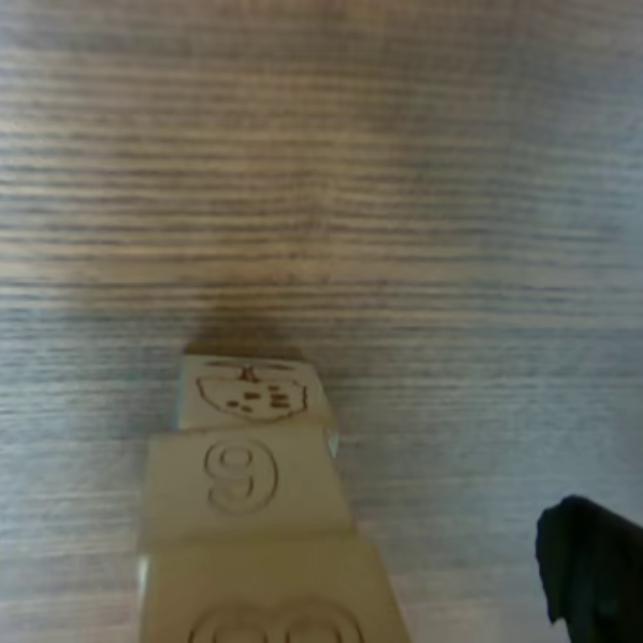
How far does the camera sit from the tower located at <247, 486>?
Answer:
roughly 3.6 inches
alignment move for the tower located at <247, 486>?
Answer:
left 0.1 inches, up 0.4 inches
